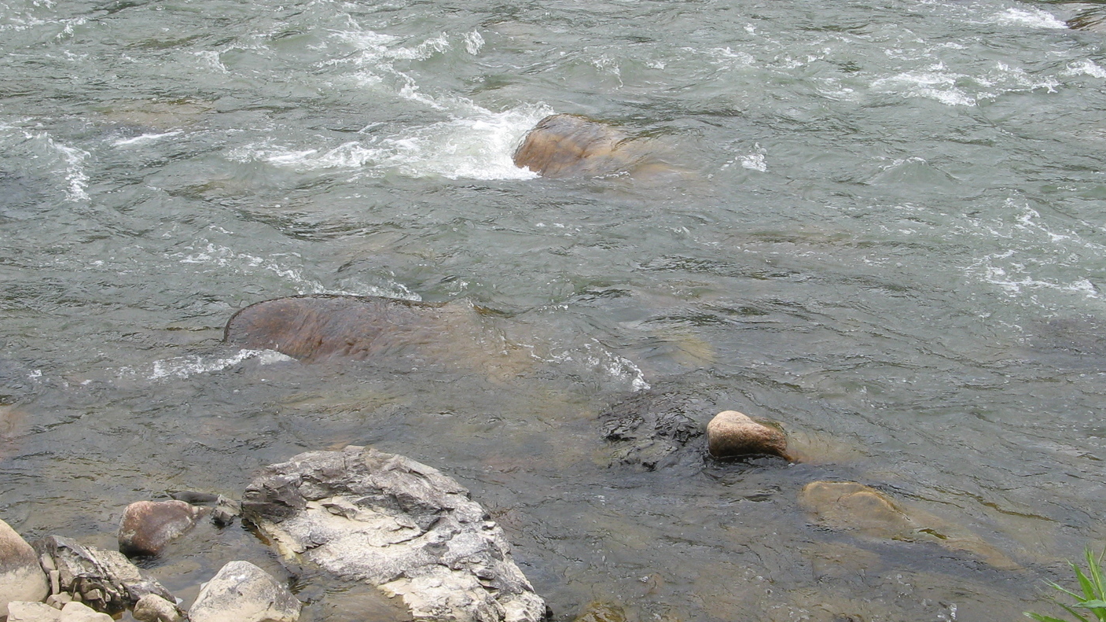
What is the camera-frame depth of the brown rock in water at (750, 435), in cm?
485.5
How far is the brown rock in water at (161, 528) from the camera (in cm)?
427.7
